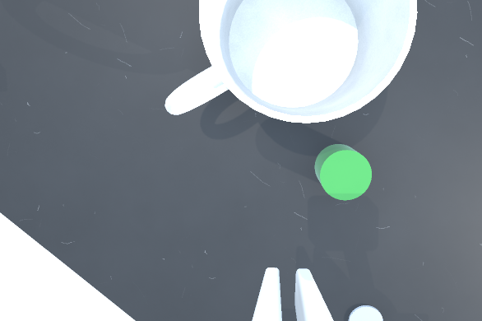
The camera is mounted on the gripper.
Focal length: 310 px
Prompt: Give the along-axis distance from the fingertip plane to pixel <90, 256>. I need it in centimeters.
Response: 9.7 cm.

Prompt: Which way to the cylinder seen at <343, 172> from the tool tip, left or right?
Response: Right.

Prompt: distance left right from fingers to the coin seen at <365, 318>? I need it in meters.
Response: 0.065 m to the right.

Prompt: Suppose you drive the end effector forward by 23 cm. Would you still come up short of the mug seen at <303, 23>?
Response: No.

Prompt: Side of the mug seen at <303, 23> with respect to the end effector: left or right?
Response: Right.

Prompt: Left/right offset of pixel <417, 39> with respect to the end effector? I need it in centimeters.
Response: 9.2 cm to the right.

